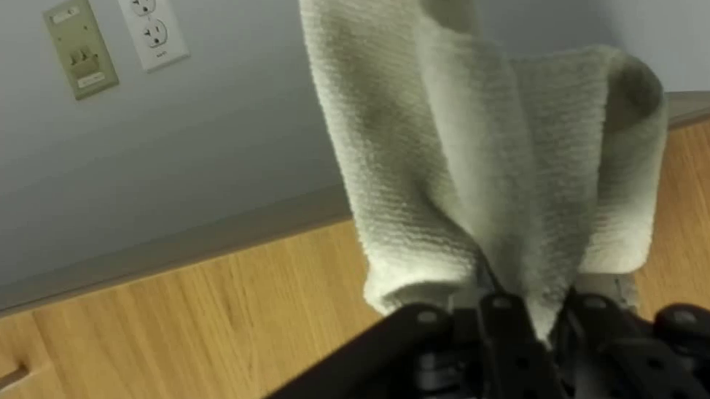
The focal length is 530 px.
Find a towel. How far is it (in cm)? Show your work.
Location: (498, 146)
Endpoints: (332, 142), (664, 142)
Size in pixels = 664 - 332 = 332 px
Actual size ≈ 9.2 cm
Depth = focal length × actual size / size in pixels = 530 × 9.2 / 332 = 14.7 cm
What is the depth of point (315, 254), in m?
0.269
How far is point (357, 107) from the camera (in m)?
0.153
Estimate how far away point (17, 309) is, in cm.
34.9
